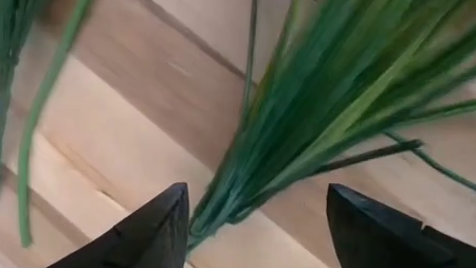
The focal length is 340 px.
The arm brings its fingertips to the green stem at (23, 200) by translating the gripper 5 in to the left, 2 in down and 3 in forward.
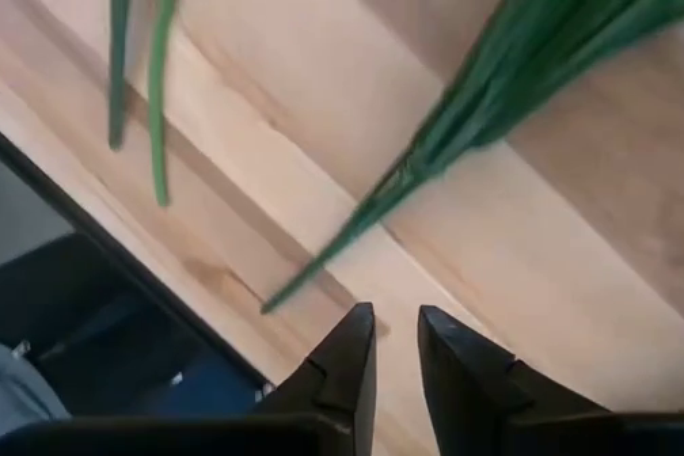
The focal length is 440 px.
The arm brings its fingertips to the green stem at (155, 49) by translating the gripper 3 in to the left, 3 in up and 3 in forward.
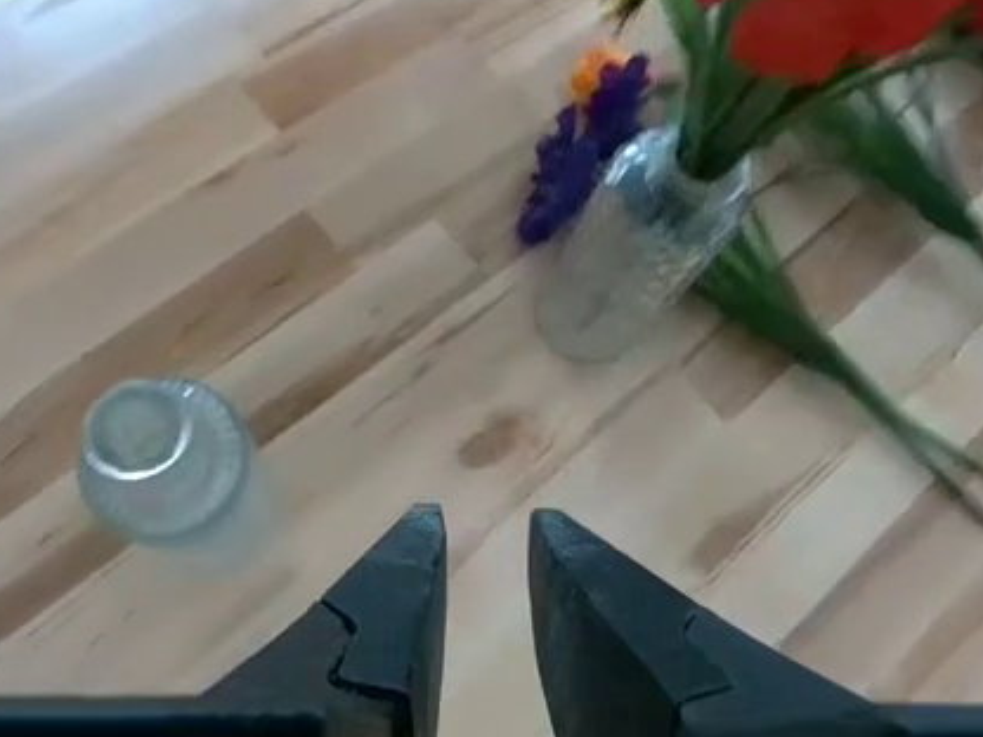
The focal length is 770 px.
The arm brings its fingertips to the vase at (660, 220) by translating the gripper 3 in to the right, 1 in up and 7 in forward.
